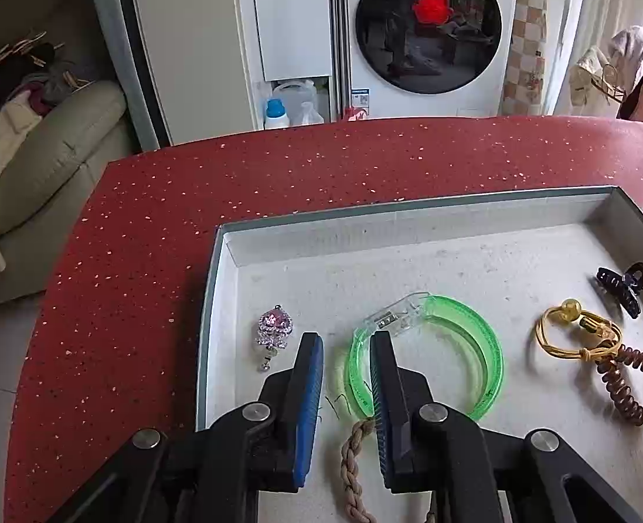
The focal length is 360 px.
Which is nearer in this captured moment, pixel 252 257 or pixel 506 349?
pixel 506 349

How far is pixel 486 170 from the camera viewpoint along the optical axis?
0.28m

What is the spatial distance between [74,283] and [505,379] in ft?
0.97

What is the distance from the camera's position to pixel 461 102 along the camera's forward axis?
1138 millimetres

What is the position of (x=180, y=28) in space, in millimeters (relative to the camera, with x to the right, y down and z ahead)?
(-351, -552, 690)

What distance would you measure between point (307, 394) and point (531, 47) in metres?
1.43

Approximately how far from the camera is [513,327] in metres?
0.18

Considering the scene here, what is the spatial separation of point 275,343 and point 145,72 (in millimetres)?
908

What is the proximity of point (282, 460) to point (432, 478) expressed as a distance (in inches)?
1.26

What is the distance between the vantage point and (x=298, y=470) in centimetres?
6.8

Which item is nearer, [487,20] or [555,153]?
[555,153]

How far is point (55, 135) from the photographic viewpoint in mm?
586

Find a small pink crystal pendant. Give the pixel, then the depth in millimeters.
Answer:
(275, 328), 183 millimeters

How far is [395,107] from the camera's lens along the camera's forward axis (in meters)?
1.16

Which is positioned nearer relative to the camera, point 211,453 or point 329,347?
point 211,453

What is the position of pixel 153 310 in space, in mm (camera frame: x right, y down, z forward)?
(-108, 32, 213)

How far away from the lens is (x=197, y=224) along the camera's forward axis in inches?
10.30

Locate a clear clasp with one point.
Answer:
[403, 315]

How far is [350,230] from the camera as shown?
212 mm
